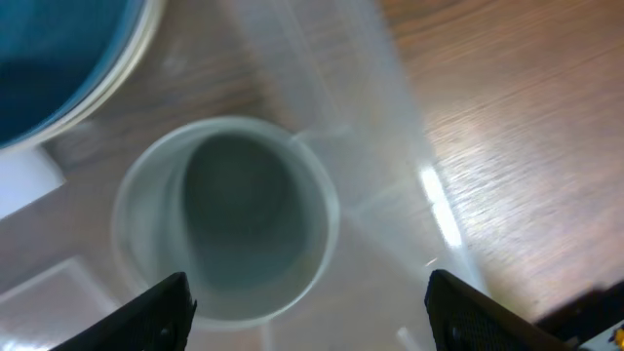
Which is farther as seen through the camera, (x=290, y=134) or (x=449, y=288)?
(x=290, y=134)

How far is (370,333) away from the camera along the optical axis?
0.27m

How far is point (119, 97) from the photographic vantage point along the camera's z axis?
194 millimetres

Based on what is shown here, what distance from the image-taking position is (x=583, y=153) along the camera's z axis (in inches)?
11.13

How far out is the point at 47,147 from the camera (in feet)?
0.63

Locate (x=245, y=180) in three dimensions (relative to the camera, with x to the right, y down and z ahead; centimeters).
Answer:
(-4.7, 0.3, 22.1)

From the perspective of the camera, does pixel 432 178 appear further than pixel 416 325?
No

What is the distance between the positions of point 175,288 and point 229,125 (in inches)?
5.63

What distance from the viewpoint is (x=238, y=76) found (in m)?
0.21

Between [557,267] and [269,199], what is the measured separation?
28.8 cm

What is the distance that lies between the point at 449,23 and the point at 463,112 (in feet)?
0.22

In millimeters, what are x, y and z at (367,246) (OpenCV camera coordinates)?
(43, 56, 254)

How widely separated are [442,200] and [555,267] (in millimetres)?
152

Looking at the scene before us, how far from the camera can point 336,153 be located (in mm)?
233

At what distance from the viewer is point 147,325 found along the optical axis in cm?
7.1

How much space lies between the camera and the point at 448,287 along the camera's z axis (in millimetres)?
84

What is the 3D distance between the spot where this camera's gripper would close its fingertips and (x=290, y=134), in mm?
143

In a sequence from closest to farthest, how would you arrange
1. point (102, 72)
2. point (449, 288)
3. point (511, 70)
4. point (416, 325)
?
point (449, 288) → point (102, 72) → point (511, 70) → point (416, 325)

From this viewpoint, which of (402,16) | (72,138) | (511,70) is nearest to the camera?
(72,138)

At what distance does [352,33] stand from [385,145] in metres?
0.08

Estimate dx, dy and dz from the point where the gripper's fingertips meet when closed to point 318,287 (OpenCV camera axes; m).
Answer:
(0.005, 0.054, 0.157)

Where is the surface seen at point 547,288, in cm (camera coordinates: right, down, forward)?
(23.0, 10.9, 30.7)

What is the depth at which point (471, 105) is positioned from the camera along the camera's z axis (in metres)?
0.25

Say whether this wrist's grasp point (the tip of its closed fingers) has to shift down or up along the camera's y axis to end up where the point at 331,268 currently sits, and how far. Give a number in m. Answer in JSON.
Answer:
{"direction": "down", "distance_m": 0.039}

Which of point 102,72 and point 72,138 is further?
point 72,138

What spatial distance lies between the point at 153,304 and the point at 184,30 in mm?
176

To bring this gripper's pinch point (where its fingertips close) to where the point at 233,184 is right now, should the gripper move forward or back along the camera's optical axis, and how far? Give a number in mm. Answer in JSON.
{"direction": "forward", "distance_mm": 125}
